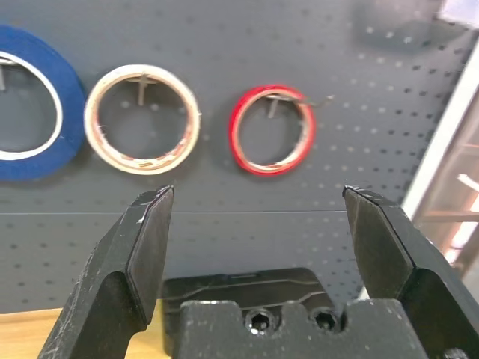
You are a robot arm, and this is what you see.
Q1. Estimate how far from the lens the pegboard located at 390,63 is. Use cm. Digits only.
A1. 31.3

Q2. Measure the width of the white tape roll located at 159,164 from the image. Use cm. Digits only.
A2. 9.0

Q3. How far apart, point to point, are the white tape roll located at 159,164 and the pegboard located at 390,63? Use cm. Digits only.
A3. 26.1

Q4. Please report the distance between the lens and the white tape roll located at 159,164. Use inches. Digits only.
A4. 10.4

